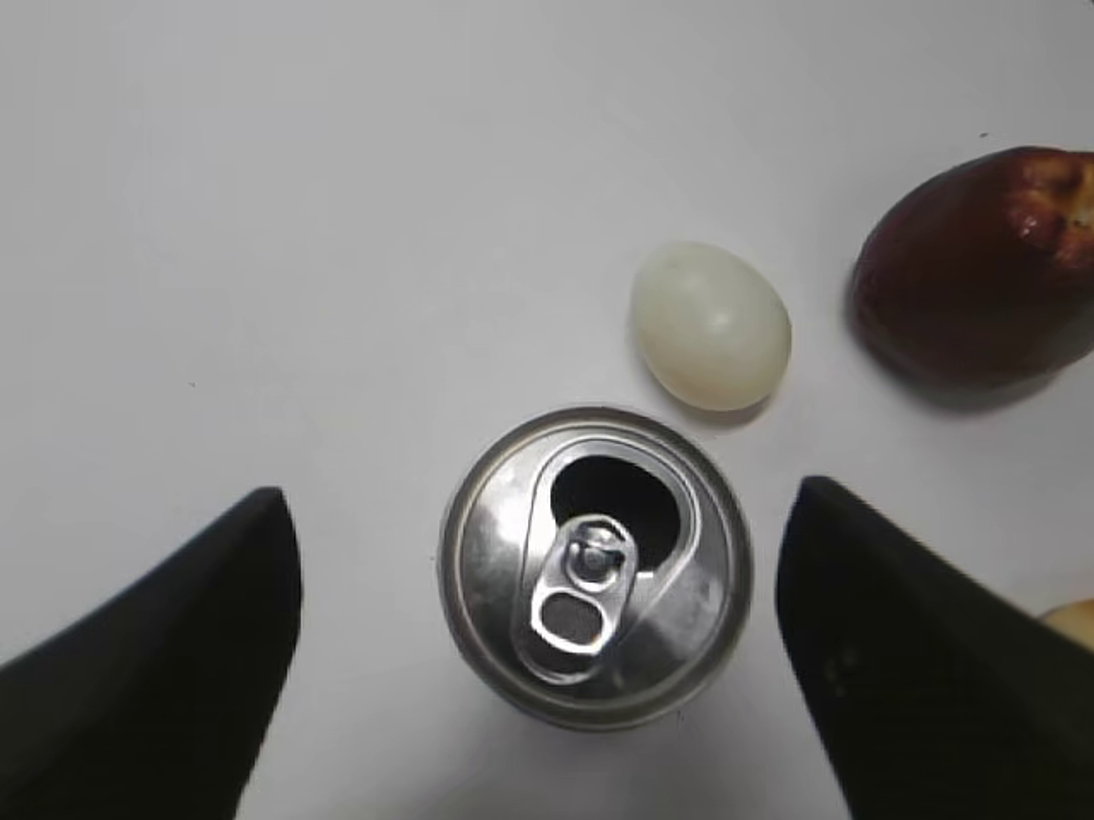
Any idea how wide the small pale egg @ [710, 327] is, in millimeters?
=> around 52 mm
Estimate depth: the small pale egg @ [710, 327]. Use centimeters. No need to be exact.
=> around 23 cm
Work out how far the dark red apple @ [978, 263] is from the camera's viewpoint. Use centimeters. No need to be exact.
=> around 21 cm
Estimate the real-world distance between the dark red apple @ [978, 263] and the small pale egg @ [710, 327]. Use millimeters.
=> around 67 mm
